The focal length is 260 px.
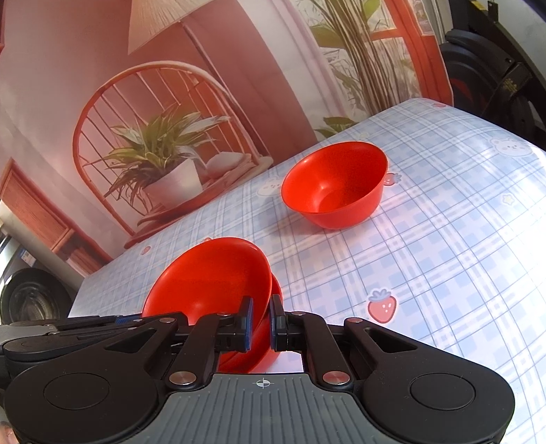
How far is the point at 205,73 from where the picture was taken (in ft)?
1.45

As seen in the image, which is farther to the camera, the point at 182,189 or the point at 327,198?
the point at 182,189

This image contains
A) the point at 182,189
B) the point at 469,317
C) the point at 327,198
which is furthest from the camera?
the point at 182,189

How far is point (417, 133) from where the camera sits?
32.5 centimetres

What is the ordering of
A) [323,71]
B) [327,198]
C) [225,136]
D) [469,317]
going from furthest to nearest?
[225,136] → [323,71] → [327,198] → [469,317]

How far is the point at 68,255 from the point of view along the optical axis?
0.65m

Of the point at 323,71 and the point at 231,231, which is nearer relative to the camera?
the point at 231,231

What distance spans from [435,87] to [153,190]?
730mm

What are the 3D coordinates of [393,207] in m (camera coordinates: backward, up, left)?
(-0.261, 0.017, -0.129)

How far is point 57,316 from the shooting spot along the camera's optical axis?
40.41 inches

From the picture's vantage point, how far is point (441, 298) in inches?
6.75

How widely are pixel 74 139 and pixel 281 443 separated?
0.66 m

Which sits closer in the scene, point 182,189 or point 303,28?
point 303,28

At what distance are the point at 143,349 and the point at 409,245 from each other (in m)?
0.23

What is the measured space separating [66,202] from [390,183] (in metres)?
0.74

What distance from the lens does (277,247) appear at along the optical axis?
0.31 m

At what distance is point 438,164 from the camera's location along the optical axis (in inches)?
10.48

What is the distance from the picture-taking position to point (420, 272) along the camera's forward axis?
19.7cm

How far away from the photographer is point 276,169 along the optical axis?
1.497 ft

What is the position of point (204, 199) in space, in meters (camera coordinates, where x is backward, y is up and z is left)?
(-0.607, 0.053, 0.162)

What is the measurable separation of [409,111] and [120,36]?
1.821ft

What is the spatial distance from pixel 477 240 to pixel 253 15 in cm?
49.8

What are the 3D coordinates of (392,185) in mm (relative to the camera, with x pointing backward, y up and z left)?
(-283, 44, -140)
